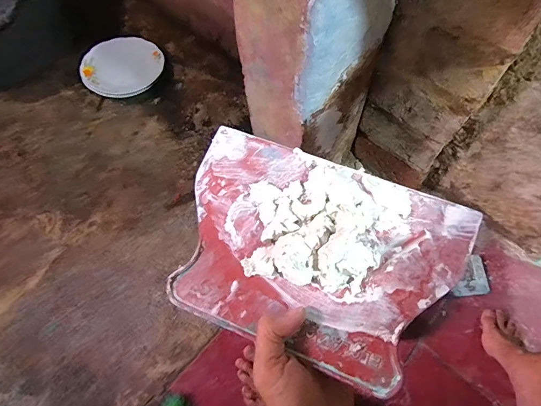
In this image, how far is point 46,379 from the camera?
68.5 centimetres

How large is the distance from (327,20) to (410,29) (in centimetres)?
18.7

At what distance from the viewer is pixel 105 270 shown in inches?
30.54

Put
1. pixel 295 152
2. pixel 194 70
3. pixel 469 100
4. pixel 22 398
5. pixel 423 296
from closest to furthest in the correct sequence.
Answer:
pixel 423 296, pixel 295 152, pixel 469 100, pixel 22 398, pixel 194 70

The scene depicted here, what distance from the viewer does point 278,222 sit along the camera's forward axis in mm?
267

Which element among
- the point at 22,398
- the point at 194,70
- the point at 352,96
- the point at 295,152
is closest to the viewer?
the point at 295,152

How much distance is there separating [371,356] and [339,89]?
41.6 centimetres

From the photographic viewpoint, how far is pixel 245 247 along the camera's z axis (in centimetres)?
27.4

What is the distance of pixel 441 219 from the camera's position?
249 millimetres

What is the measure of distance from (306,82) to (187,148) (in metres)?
0.545

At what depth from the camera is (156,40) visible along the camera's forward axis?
1099mm

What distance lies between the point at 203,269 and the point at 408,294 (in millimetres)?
152

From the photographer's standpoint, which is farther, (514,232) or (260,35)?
(514,232)

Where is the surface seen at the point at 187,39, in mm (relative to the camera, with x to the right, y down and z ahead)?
(-239, -476, 1068)

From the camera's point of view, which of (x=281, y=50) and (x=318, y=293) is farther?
(x=281, y=50)

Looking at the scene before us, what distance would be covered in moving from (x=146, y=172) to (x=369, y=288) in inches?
30.23

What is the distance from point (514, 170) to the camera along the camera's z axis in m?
0.602

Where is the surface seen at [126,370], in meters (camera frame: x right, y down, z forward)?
(-0.257, 0.302, 0.672)

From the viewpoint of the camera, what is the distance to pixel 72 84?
3.556 feet

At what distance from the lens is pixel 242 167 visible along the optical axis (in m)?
0.291

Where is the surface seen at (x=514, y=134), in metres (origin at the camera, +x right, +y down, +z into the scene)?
(0.403, -0.114, 0.554)

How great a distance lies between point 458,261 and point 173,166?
78.7 centimetres

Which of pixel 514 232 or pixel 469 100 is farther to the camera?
pixel 514 232
